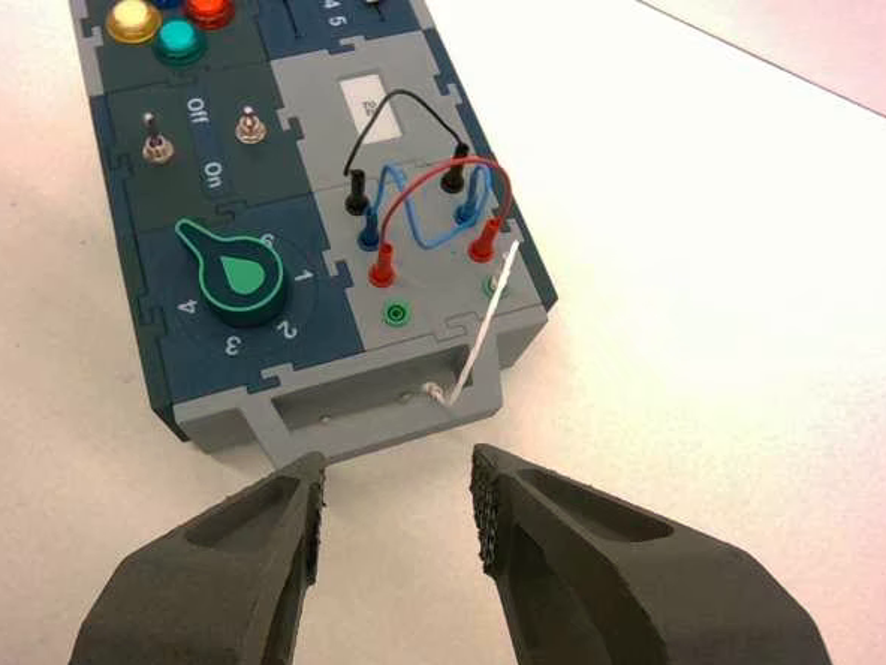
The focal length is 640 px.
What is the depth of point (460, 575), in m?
0.371
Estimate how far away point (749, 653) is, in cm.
7.0
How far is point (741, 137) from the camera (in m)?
0.488
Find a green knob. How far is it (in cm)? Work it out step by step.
Position in the image: (241, 262)
Opposite edges: (200, 281), (273, 250)
Size in pixels = sqrt((273 - 200)^2 + (281 - 250)^2) = 79 px
Physical size ≈ 3.9 cm
Depth = focal length * physical size / size in pixels = 640 * 3.9 / 79 = 31.6 cm
